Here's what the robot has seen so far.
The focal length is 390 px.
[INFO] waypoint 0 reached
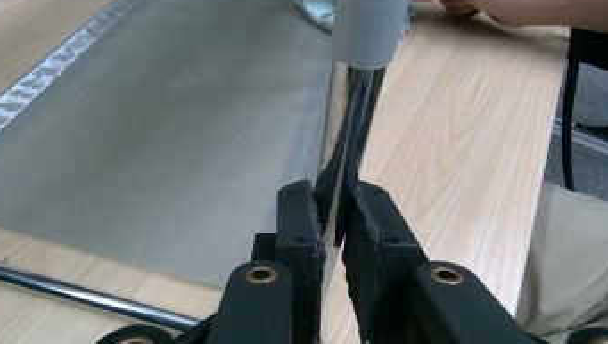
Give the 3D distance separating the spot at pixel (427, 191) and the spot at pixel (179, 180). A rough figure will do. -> Approximately 17 centimeters.
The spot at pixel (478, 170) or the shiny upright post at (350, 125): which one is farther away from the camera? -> Probably the spot at pixel (478, 170).
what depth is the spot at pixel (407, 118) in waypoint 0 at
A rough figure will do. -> The camera is 32 centimeters from the spot at pixel (407, 118) in waypoint 0.
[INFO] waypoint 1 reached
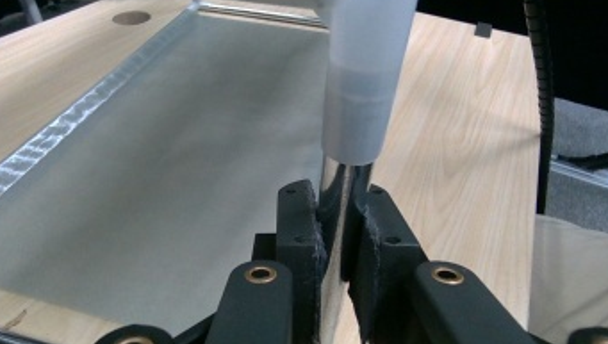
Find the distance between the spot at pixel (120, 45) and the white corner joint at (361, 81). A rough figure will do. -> Around 48 centimeters, point to point.
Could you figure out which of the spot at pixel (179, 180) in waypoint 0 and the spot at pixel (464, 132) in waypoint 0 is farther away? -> Looks like the spot at pixel (464, 132) in waypoint 0.
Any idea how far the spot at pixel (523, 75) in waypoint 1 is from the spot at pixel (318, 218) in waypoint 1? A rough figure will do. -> 47 centimeters or so.
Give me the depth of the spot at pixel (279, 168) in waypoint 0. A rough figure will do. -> I'd say 28 centimeters.
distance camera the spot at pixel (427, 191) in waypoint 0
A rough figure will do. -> Roughly 27 centimeters.
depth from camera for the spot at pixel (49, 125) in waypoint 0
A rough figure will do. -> About 29 centimeters from the camera.
